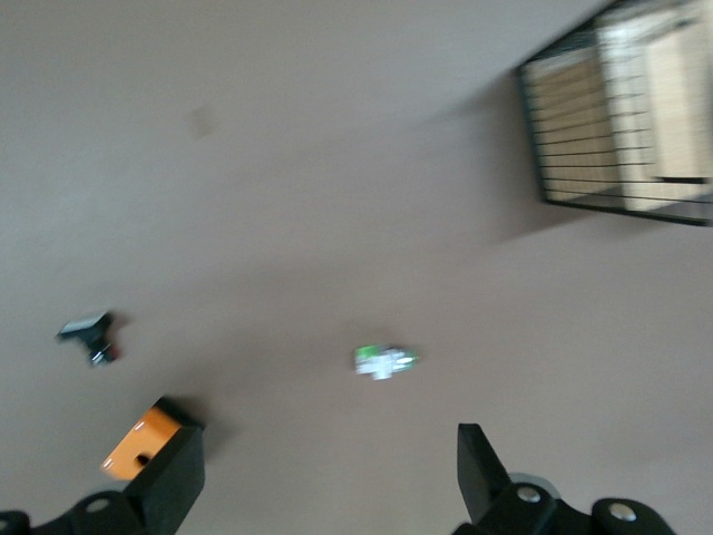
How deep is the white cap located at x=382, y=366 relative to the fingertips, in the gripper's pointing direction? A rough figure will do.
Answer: approximately 13 inches
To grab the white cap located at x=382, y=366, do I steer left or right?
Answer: right
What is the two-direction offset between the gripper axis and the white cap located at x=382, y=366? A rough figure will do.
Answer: right 1 inch and down 3 inches
